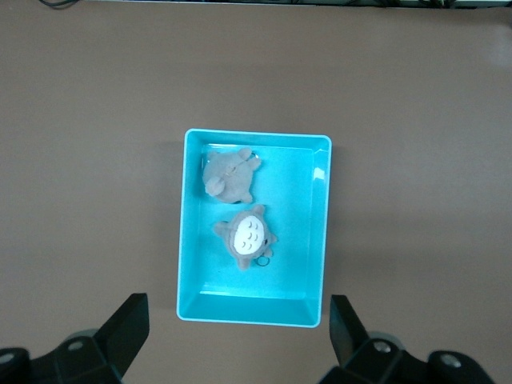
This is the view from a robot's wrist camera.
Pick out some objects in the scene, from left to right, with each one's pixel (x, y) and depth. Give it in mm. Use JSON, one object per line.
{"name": "gray plush toy", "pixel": [227, 177], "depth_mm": 543}
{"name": "gray plush toy", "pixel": [247, 237], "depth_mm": 545}
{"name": "blue plastic tray", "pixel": [292, 180], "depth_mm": 611}

